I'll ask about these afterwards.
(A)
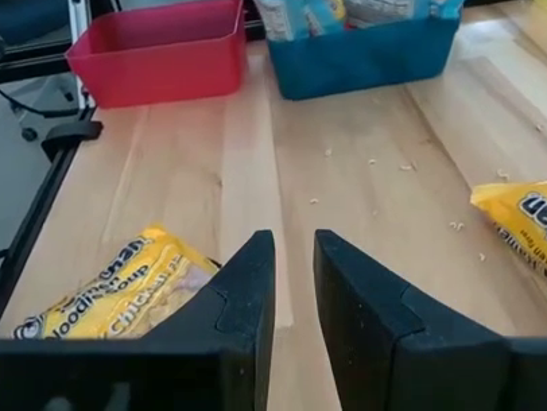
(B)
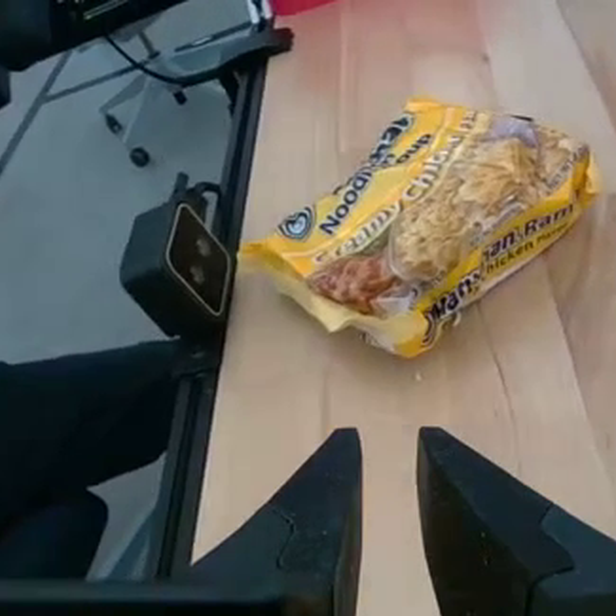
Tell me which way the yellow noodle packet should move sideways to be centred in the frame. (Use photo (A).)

Right.

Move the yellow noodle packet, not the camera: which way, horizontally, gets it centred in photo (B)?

Left.

